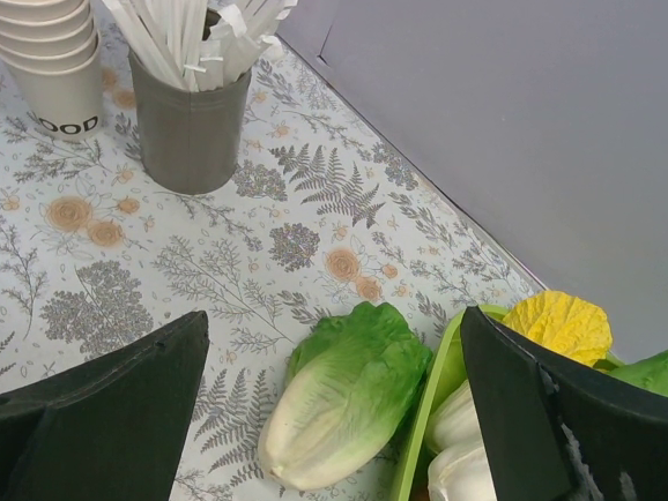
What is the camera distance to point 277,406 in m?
0.37

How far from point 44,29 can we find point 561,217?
546 millimetres

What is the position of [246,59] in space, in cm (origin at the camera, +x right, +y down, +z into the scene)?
(-6.8, -14.9, 35.7)

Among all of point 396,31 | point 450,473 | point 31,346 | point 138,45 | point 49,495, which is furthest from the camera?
point 396,31

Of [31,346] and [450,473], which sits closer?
[450,473]

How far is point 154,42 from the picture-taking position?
386 millimetres

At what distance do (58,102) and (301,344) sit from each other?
0.33m

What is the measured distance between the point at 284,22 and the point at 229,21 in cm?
36.0

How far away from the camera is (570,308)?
42.5 cm

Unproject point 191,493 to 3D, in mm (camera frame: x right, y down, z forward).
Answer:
(-122, 208, 381)

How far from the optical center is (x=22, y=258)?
426mm

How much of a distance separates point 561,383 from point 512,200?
0.53m

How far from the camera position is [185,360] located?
12.6 centimetres

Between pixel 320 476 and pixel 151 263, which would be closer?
pixel 320 476

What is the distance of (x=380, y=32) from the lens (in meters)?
0.57

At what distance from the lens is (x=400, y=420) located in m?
0.40

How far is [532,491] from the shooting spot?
94 mm

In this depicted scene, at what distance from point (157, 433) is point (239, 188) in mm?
439

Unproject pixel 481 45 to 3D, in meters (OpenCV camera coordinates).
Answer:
(0.159, -0.221, 0.490)

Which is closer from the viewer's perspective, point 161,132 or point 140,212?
point 161,132

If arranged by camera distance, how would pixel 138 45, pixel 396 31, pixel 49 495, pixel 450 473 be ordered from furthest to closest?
pixel 396 31 → pixel 138 45 → pixel 450 473 → pixel 49 495

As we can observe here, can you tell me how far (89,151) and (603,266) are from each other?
0.60 metres

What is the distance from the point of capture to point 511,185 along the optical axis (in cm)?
56.1
